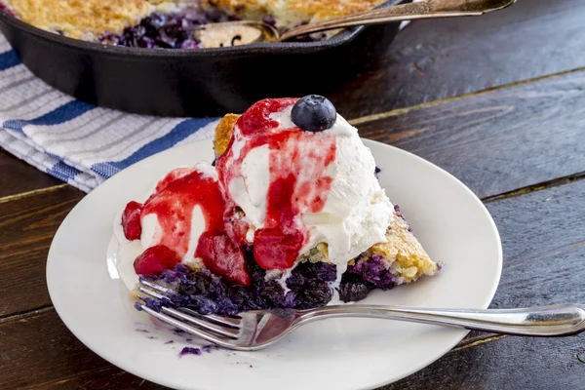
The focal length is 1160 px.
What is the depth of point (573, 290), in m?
0.523
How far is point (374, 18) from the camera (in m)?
0.645
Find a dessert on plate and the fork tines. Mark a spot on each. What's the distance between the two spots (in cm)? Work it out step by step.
Dessert on plate: pixel (272, 218), depth ≈ 49.9 cm
Fork tines: pixel (188, 317), depth ≈ 48.0 cm
Offset across the image ≈ 5.3 cm
Depth offset = 49.9 − 48.0 = 1.9 cm
Straight-line distance = √(offset across the image² + depth offset²) = √(5.3² + 1.9²) = 5.6 cm
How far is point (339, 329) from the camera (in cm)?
48.3
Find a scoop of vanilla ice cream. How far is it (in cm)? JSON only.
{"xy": [344, 197], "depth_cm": 49.9}
